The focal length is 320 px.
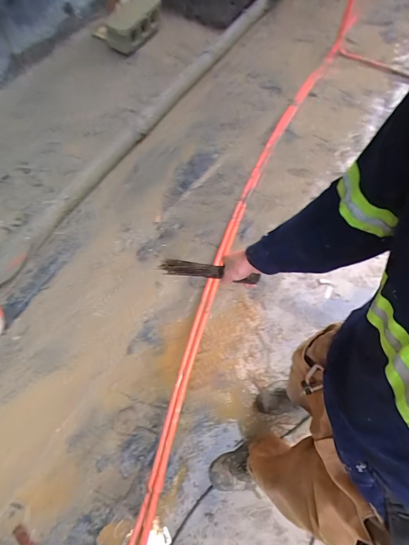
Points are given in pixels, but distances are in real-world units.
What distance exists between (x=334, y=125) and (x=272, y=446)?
1.571m

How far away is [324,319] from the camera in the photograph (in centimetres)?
137.2

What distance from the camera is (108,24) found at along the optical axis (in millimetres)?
2122

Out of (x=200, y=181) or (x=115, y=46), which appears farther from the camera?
(x=115, y=46)

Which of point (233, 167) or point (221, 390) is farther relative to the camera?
point (233, 167)

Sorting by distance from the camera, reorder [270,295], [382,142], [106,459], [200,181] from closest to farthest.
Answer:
[382,142] < [106,459] < [270,295] < [200,181]

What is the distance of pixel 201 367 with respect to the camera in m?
1.278

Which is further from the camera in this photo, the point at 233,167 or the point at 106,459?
the point at 233,167

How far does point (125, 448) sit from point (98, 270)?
2.407ft

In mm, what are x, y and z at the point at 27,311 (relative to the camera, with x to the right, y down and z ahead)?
(-744, 166, 1356)

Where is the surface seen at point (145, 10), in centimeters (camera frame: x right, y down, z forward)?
(-36.3, -161.8, 199.0)

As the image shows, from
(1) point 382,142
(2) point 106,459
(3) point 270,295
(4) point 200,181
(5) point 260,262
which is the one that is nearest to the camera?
(1) point 382,142

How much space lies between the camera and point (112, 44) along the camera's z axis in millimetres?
2206

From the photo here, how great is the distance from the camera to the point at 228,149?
1751 millimetres

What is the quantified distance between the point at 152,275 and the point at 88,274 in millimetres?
290

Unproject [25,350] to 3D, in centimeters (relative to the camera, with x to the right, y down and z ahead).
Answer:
(-71.6, 31.1, 129.3)

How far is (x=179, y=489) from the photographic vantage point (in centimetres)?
110.0

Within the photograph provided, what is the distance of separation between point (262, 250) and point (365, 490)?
375mm

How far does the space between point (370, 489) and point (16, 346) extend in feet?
4.278

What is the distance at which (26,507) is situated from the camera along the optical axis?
108.7 cm

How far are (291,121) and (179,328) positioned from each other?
121.1cm

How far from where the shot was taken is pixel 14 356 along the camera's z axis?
1.277m

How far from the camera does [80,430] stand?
3.885 ft
